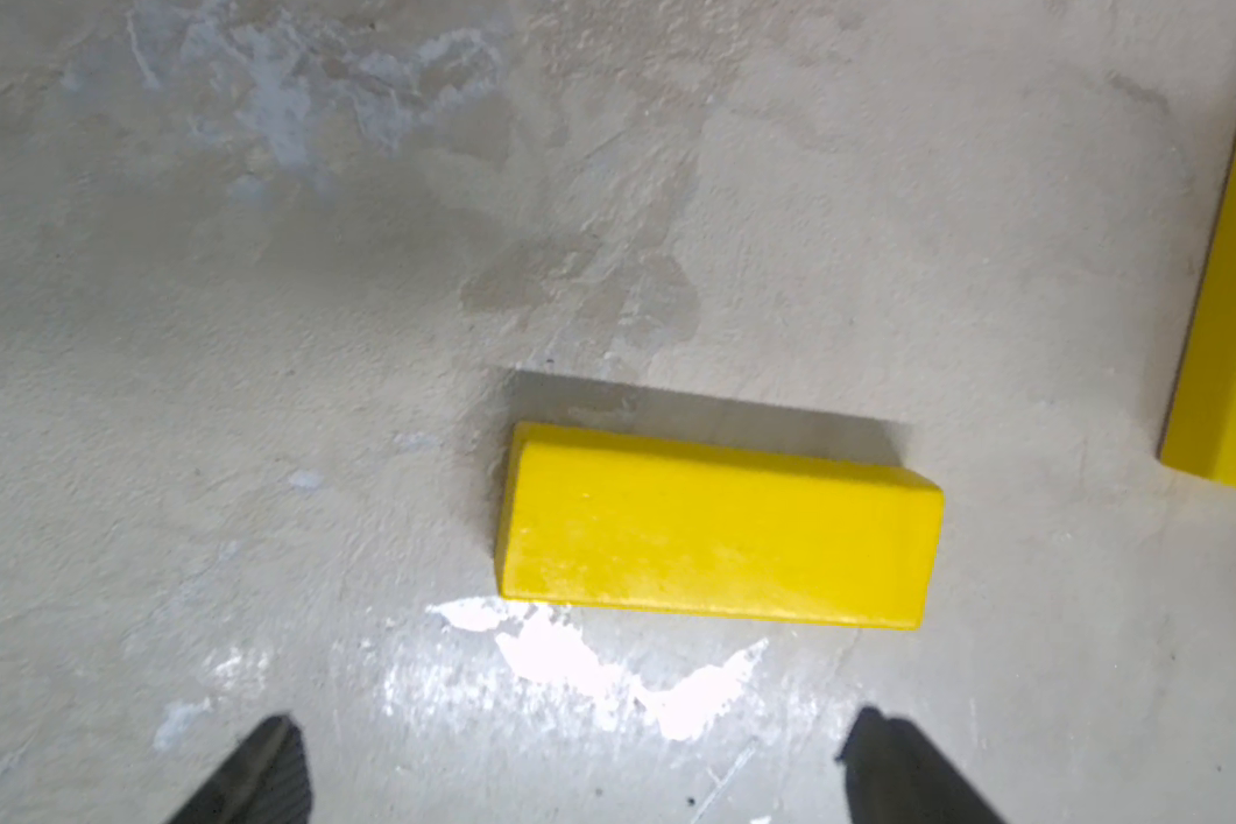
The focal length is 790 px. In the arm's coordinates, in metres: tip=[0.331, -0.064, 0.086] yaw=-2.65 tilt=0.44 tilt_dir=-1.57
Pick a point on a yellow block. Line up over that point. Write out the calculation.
Yellow block: at (635, 521)
Where the gripper would land: (540, 571)
Offset right in the picture ≈ 0.019 m
Offset up in the picture ≈ 0.007 m
Picture right, in the arm's axes = (cos(yaw), sin(yaw)) = (cos(-2.65), sin(-2.65)) = (-0.882, -0.472)
Picture up, in the arm's axes = (-sin(yaw), cos(yaw)) = (0.472, -0.882)
Move = offset right × picture right + offset up × picture up = 0.019 × (-0.882, -0.472) + 0.007 × (0.472, -0.882) = (-0.013, -0.015) m
Goal = tip + move = (0.331, -0.064) + (-0.013, -0.015) = (0.318, -0.079) m
Length of the move = √((-0.013)² + (-0.015)²) = 0.01985 m
Lined up before the move (within 0.02 m)? 0.01985 < 0.02, so yes
